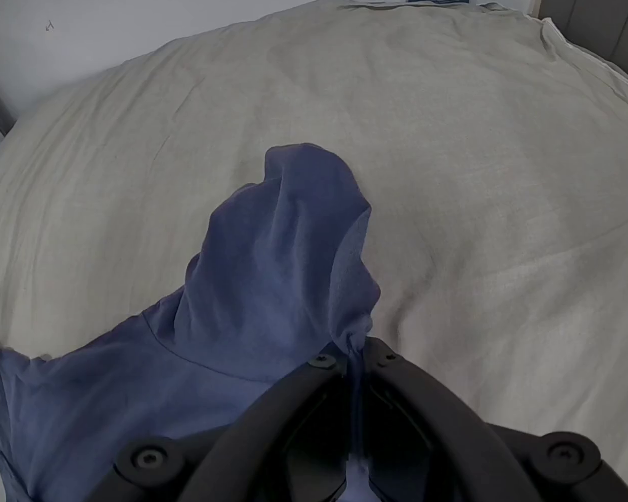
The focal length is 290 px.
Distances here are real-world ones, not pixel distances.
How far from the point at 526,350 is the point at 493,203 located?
0.12 metres

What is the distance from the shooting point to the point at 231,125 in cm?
31.4

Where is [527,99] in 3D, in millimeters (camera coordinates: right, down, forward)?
(257, -183, 247)

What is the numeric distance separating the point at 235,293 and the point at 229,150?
175 millimetres

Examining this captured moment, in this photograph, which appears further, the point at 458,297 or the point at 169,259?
the point at 169,259

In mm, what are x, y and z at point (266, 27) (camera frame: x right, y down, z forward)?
(-122, -472, 488)

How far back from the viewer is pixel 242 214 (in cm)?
19.1

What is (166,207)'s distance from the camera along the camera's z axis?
0.894ft

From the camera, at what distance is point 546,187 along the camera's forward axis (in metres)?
0.20

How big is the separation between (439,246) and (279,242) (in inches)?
4.61

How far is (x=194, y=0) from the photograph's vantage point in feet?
1.80

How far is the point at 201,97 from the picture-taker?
1.203 ft

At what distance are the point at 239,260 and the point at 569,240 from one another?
259 millimetres

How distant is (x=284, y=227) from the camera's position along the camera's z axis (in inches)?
6.77

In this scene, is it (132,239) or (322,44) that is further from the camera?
(322,44)

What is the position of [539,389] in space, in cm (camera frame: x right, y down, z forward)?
(14.6, 10.2, 13.9)

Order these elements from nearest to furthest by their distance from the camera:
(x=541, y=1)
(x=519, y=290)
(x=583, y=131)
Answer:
(x=519, y=290) < (x=583, y=131) < (x=541, y=1)

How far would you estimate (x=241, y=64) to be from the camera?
0.40m

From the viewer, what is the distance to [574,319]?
0.485 ft

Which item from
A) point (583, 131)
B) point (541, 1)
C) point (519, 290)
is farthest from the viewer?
point (541, 1)

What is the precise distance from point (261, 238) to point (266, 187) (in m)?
0.03

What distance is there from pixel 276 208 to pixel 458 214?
14.1cm
